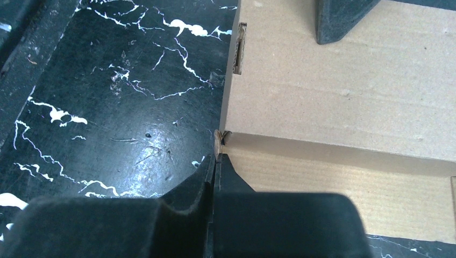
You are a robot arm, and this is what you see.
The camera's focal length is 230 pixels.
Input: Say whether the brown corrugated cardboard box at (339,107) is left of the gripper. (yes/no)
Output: No.
